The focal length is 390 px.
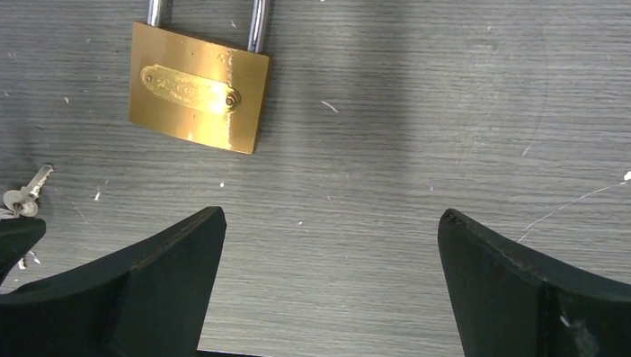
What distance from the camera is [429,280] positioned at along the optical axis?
230 mm

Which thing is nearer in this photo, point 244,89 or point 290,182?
point 244,89

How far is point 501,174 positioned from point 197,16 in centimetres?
17.4

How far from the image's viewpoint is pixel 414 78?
18.7 centimetres

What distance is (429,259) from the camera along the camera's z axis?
0.225m

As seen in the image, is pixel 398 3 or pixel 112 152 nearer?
pixel 398 3

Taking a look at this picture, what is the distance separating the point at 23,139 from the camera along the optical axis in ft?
0.752

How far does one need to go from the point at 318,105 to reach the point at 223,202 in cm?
8.1

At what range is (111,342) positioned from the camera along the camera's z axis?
7.8 cm

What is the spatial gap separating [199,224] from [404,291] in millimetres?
152

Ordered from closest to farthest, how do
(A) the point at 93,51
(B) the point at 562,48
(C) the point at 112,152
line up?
1. (B) the point at 562,48
2. (A) the point at 93,51
3. (C) the point at 112,152

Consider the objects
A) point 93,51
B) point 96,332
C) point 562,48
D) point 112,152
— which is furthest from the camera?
point 112,152

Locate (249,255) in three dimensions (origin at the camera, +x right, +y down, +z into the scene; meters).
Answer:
(-0.040, 0.047, 0.240)

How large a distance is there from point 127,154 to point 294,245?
0.108 meters

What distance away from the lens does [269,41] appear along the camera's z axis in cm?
19.0

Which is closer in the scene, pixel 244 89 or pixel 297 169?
pixel 244 89

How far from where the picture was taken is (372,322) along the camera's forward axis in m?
0.248

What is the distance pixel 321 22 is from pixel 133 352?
0.505ft

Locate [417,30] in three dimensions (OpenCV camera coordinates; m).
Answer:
(0.048, -0.070, 0.179)

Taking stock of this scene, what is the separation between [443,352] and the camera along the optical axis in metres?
0.250

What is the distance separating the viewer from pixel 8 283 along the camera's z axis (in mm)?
274

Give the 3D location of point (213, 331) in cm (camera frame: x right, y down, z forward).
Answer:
(-6.8, 10.3, 26.7)

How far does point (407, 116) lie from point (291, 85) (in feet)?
0.199
